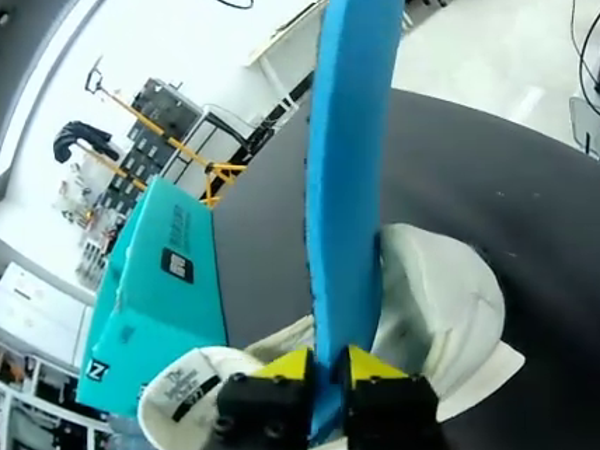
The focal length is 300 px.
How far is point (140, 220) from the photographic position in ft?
1.388

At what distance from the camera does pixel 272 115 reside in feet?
9.903

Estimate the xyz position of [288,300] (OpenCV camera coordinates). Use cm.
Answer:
(-1.4, 8.3, 31.9)

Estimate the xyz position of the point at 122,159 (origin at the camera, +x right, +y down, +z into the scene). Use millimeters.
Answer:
(-1633, -621, 2316)

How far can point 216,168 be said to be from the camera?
8.156 feet

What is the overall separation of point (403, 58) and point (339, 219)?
8.167 feet

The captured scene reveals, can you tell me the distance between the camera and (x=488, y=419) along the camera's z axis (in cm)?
12.4

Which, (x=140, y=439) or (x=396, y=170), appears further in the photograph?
(x=140, y=439)

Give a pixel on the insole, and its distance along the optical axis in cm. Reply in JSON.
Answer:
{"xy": [346, 164], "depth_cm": 9.1}

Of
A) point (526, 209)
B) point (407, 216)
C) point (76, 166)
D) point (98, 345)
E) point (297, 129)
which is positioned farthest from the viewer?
point (76, 166)

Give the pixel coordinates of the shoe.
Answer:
(453,320)

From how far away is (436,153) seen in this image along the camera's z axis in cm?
27.3

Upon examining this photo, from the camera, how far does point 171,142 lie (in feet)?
7.488

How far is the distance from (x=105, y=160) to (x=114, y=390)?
2.468 meters

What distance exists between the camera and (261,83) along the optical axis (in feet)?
9.170

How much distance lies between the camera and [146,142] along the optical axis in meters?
2.344

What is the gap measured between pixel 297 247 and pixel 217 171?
239.5 cm

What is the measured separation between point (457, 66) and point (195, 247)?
1.877 metres
